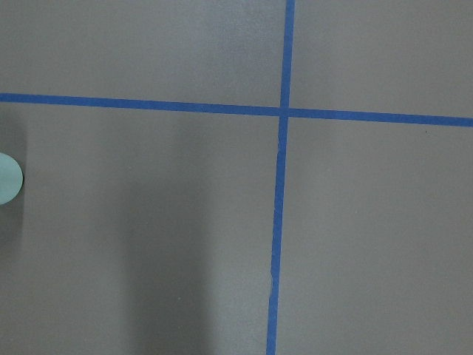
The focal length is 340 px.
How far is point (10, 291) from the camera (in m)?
0.381
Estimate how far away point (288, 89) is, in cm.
38.7
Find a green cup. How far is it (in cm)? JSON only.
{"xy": [10, 170], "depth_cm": 36.1}
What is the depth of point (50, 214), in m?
0.383
